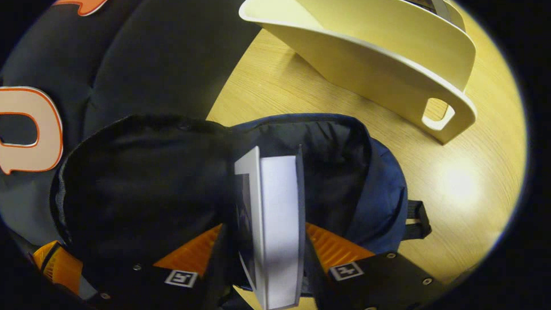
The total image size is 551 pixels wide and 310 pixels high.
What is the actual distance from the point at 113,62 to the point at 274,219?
1.234 ft

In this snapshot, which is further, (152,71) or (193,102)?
(193,102)

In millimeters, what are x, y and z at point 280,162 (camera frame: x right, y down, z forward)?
(3, 5, 103)

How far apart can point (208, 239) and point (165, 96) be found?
0.34 meters

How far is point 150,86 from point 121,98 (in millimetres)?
69

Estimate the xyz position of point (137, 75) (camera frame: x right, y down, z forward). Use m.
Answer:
(-0.257, -0.172, 0.241)

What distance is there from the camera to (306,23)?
0.628 ft

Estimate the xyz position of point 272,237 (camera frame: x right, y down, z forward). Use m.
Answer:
(-0.001, 0.053, 0.094)

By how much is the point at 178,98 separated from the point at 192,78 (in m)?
0.07

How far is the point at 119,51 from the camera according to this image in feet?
0.61

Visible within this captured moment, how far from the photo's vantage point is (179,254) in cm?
8.1

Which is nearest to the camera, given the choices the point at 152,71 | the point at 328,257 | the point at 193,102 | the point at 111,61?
the point at 328,257

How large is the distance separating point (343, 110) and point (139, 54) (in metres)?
0.39

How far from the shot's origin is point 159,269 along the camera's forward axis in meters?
0.06

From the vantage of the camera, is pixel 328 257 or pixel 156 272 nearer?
pixel 156 272

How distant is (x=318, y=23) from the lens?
202mm

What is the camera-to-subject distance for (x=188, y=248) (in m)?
0.09

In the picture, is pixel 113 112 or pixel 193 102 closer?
pixel 113 112

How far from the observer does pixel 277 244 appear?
0.310ft

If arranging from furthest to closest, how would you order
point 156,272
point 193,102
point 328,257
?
1. point 193,102
2. point 328,257
3. point 156,272

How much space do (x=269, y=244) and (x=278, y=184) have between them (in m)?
0.04

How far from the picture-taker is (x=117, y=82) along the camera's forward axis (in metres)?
0.21

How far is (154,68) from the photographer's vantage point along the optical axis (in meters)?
0.27
